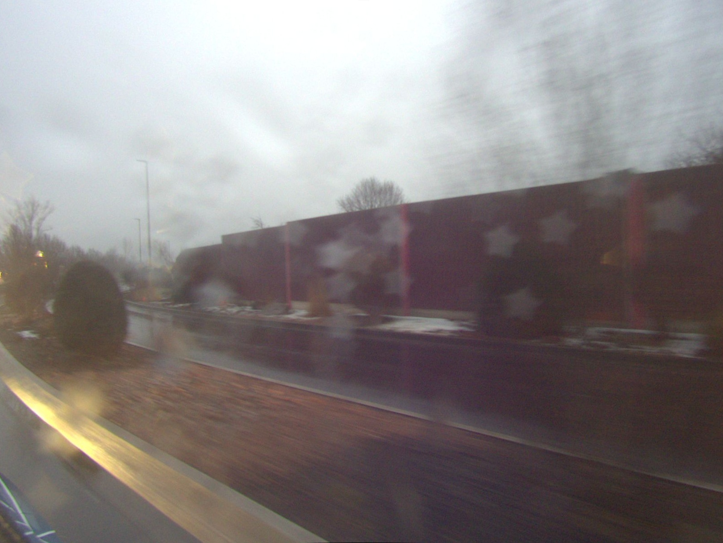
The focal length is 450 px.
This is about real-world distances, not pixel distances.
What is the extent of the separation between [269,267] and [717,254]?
1758cm

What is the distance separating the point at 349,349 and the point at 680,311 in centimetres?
1352

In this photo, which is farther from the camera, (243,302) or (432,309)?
(243,302)

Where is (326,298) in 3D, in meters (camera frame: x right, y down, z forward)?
(-1.11, 0.82, 14.02)

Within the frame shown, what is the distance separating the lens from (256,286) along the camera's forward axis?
63.9ft

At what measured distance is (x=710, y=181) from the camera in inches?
61.8

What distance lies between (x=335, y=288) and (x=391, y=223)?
2.60 metres

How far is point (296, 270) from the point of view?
56.2ft

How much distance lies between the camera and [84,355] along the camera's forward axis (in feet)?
24.1

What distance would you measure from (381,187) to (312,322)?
1904 inches

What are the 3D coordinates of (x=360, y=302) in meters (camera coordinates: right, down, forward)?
(-0.02, 0.83, 12.37)

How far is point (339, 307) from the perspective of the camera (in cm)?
1549

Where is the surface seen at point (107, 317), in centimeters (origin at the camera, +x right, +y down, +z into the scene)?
(-417, 74, 746)

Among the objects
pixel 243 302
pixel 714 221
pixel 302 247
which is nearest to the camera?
pixel 714 221

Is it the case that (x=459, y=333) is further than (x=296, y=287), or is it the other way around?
(x=296, y=287)

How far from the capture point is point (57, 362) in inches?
291

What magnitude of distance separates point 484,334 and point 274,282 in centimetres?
1078

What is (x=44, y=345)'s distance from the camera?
9.45 m

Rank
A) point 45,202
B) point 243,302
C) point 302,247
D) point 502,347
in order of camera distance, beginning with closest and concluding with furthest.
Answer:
point 502,347, point 45,202, point 302,247, point 243,302

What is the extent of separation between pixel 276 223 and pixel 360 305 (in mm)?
7120

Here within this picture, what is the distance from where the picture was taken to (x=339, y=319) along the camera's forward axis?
522 inches

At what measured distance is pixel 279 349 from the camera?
17906 millimetres

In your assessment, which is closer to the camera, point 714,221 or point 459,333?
point 714,221
